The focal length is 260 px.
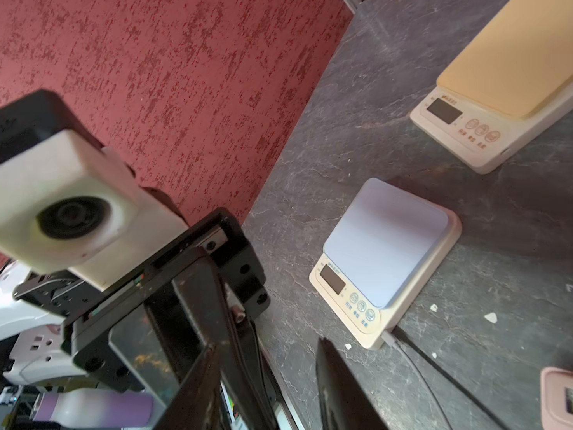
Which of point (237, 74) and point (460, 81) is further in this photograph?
point (237, 74)

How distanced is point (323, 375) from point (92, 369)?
0.348ft

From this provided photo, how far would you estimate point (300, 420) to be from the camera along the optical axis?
0.365 meters

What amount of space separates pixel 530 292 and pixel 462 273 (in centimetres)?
5.1

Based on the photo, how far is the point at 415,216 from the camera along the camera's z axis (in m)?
0.314

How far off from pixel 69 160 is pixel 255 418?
10.2 centimetres

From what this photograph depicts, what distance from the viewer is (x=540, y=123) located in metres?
0.279

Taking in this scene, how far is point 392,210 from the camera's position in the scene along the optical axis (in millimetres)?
338

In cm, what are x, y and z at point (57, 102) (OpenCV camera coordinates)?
(-7.2, -3.3, 7.5)

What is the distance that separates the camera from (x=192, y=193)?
63.7 centimetres

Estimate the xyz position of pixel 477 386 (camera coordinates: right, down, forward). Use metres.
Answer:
(0.169, 0.143, 0.254)

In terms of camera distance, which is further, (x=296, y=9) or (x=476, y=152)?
(x=296, y=9)

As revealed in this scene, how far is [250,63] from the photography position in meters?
0.607

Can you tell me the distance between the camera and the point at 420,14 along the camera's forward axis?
48.2cm

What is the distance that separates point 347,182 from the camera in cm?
46.2

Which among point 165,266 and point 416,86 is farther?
point 416,86

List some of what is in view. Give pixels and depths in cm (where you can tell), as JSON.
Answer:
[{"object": "thin dark cable", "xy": [432, 367]}, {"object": "electronic scale", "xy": [385, 254], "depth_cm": 32.4}]

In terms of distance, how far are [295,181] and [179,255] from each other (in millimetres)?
454
